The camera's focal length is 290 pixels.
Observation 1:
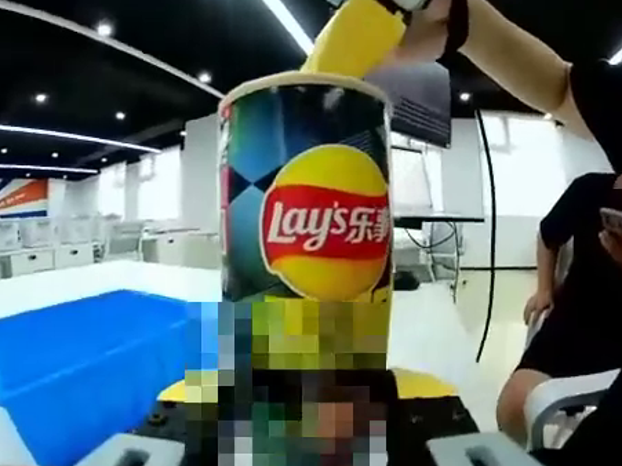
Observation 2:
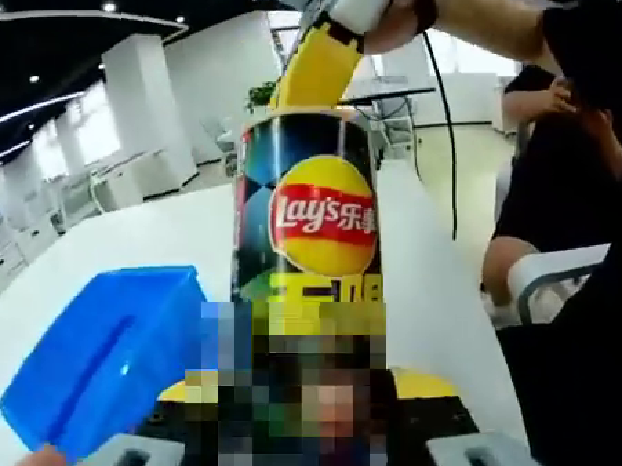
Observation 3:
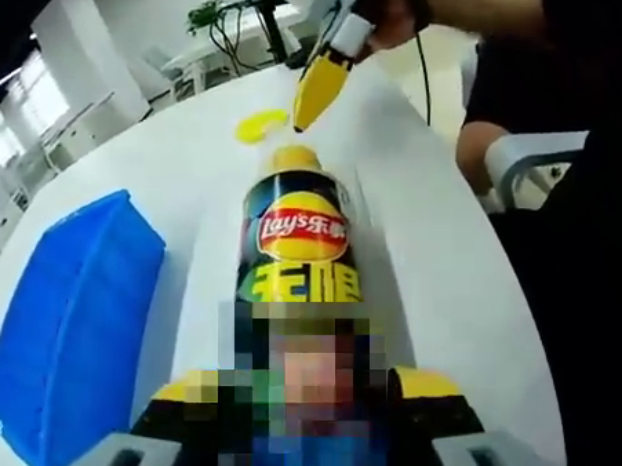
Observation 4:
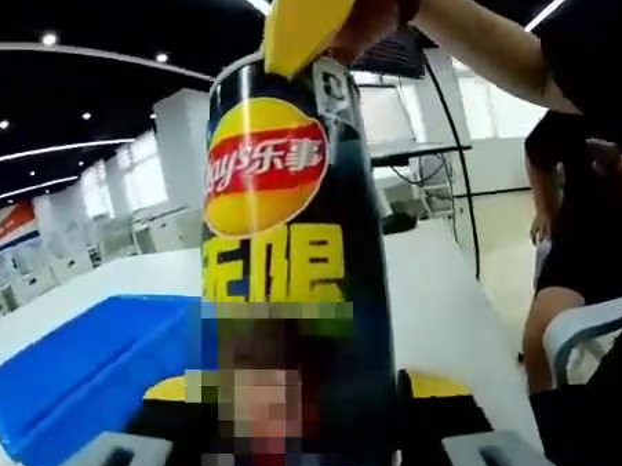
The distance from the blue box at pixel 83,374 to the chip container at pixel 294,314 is 13 inches.
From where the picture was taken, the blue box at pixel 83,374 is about 9 inches away.
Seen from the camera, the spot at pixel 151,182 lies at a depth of 183 inches.
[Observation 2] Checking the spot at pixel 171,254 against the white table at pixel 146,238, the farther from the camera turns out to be the white table at pixel 146,238.
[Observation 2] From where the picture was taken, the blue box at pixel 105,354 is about 10 inches away.
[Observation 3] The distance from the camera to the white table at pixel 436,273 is 7 inches.
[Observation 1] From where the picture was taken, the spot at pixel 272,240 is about 3 inches away.
